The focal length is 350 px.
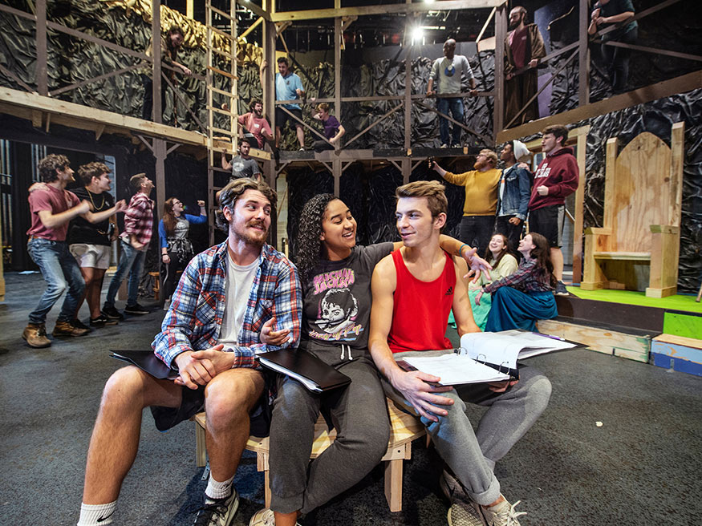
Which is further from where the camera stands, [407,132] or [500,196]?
[407,132]

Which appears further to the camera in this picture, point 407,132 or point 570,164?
point 407,132

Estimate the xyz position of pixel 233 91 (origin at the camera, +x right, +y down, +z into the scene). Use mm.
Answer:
(-2451, -3577, 7336)

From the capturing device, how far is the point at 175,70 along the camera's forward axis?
21.7ft

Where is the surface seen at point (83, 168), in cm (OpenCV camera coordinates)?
(-384, -135, 505)

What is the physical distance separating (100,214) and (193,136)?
2.38 meters

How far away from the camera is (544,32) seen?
7.27 meters

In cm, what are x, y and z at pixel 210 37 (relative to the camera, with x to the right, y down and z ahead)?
(-273, -440, 687)

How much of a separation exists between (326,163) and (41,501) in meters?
7.09

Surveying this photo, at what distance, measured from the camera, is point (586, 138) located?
208 inches

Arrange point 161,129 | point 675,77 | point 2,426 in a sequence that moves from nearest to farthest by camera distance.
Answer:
point 2,426
point 675,77
point 161,129

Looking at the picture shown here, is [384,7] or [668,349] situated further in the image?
[384,7]

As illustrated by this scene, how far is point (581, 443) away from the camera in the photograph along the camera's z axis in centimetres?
215

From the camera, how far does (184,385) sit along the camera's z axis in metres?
1.48

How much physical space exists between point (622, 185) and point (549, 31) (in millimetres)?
4250

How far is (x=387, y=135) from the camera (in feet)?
30.2

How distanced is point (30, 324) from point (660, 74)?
28.8ft

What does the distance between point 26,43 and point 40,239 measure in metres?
3.23

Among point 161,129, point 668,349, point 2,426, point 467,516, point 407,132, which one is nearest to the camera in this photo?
point 467,516

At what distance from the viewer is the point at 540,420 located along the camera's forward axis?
2.44 m

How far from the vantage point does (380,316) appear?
1743 millimetres

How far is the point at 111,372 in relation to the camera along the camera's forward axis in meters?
3.28

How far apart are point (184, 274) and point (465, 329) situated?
1.46 m
